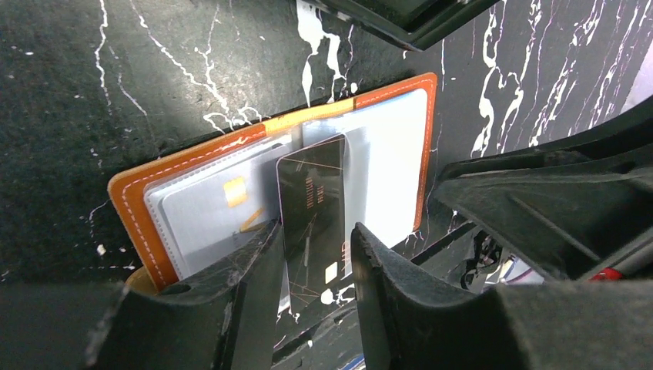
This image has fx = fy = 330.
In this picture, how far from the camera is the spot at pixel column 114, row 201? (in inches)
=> I'd say 4.1 in.
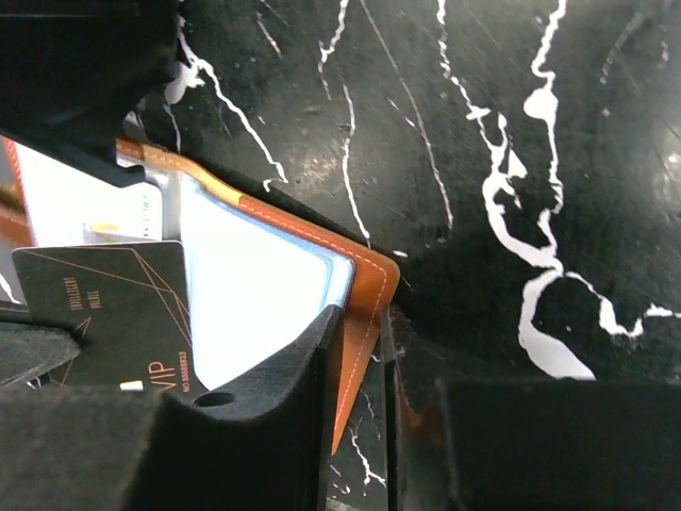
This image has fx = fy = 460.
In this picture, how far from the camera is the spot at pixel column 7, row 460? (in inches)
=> I'd say 1.3 in.
